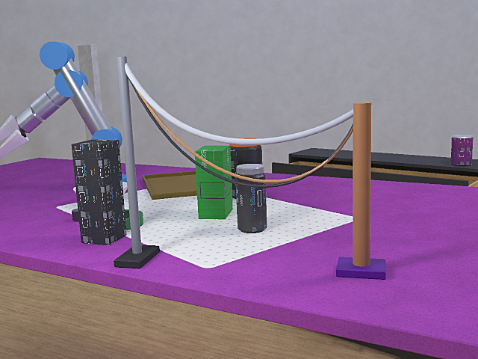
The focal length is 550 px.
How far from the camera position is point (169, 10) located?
12.879ft

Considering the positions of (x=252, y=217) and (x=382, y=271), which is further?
(x=252, y=217)

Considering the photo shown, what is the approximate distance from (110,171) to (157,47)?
3020mm

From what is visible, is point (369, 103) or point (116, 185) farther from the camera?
point (116, 185)

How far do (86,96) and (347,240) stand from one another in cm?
90.0

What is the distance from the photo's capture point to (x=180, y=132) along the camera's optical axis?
4100 millimetres

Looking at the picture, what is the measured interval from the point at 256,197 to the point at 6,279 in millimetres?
2504

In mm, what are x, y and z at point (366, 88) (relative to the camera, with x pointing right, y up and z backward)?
(962, 686, -4183)

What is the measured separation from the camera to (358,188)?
881 millimetres

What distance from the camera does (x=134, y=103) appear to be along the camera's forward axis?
4.03 m

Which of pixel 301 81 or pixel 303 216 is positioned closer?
pixel 303 216

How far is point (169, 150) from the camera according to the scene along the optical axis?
4.12 meters

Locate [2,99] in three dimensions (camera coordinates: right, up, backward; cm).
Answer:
(-167.6, 56.4, -392.5)

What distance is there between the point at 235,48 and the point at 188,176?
2.44m

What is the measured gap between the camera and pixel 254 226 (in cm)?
114.7

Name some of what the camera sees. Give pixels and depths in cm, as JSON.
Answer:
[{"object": "box", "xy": [213, 187], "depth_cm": 125.9}]

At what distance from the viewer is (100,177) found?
108.8 centimetres

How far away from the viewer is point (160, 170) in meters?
1.92
